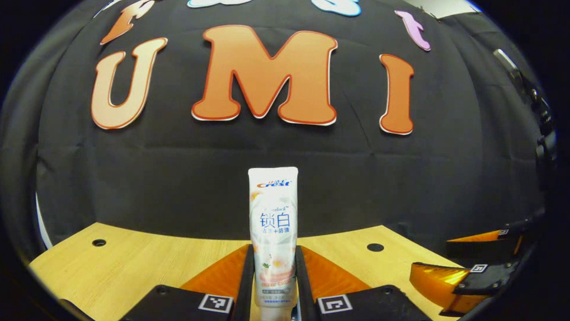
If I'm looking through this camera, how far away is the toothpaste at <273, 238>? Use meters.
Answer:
Approx. 0.118 meters.
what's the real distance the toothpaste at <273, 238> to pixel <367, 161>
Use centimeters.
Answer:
Approx. 51.1 centimeters.
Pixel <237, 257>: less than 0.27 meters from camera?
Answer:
Yes.
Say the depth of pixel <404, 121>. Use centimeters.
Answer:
Approx. 54.4 centimeters.
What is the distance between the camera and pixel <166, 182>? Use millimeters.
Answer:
Approx. 446 millimeters.
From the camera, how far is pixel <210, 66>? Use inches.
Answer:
Approx. 16.2 inches.
